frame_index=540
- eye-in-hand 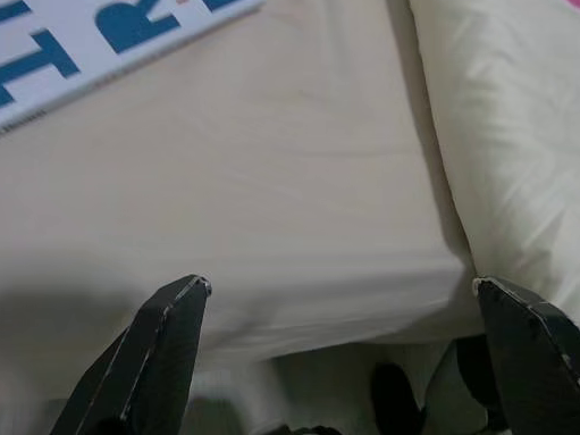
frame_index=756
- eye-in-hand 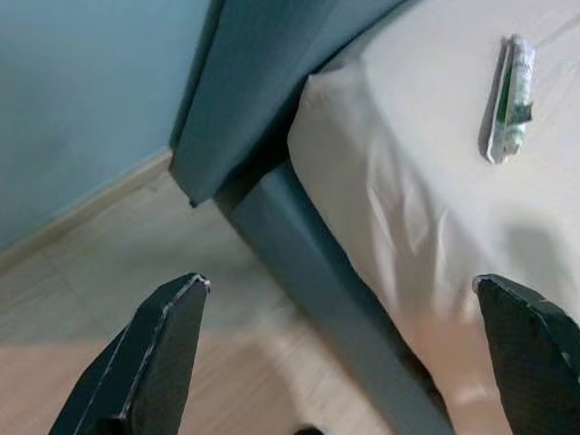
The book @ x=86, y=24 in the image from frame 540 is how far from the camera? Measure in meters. 0.232
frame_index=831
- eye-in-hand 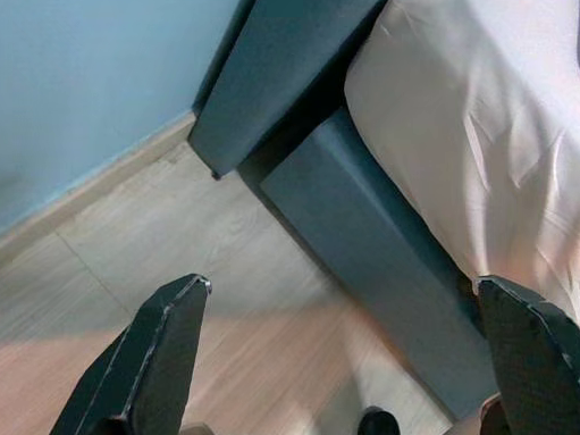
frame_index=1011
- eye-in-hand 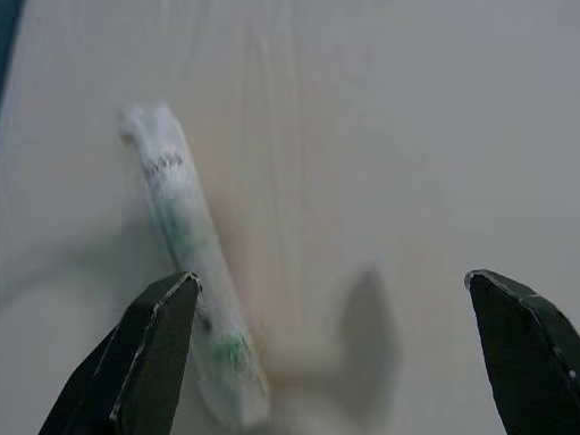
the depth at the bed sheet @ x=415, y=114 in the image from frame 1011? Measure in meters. 0.176
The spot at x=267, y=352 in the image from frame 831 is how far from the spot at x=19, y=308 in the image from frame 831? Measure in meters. 0.323
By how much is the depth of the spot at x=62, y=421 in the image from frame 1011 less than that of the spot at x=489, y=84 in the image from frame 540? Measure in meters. 0.202
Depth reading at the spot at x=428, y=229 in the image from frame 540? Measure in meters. 0.267
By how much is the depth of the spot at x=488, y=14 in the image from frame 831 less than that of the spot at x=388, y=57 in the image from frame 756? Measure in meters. 0.062
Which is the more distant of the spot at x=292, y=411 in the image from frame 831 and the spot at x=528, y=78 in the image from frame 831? spot at x=292, y=411 in the image from frame 831
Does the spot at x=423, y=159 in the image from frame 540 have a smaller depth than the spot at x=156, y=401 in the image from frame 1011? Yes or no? no
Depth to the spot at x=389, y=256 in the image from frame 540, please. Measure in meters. 0.256
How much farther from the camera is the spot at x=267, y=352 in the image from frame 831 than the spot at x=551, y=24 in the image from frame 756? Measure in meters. 0.182
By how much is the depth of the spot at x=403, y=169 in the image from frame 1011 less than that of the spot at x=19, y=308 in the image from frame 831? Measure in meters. 0.392
